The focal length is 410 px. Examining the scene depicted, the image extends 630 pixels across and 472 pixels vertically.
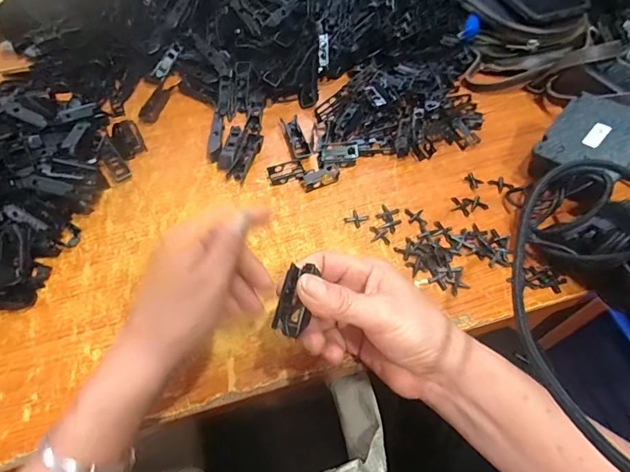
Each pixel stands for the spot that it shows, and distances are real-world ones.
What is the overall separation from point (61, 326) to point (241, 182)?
0.22m

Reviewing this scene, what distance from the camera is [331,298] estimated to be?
0.863ft

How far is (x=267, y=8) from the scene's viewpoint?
1.720 feet

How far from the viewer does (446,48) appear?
537 mm

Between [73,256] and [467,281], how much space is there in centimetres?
36.5

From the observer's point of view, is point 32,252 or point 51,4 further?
point 51,4

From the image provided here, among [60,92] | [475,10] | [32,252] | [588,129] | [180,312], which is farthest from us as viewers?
[475,10]

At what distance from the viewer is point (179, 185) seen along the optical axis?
0.43 metres

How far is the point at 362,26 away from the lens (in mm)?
527

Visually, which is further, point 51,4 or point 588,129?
point 51,4

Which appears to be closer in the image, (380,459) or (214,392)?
(214,392)

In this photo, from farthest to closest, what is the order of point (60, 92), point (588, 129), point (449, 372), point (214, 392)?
point (60, 92) > point (588, 129) > point (214, 392) > point (449, 372)

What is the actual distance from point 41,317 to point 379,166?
1.175 ft

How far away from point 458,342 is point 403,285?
49 mm

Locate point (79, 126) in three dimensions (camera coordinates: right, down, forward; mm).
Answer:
(-241, -112, 405)

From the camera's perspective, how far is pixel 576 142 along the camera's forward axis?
1.326 feet

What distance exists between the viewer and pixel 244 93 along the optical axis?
500 mm

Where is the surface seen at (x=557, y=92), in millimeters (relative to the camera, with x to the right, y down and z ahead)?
(285, -171, 519)

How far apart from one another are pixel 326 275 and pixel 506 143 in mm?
297

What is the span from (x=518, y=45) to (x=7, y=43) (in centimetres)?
66.3

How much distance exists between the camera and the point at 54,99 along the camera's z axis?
0.47 meters

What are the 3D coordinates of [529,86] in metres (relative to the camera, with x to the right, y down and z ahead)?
(0.256, -0.181, 0.524)

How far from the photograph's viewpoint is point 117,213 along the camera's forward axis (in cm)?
41.0
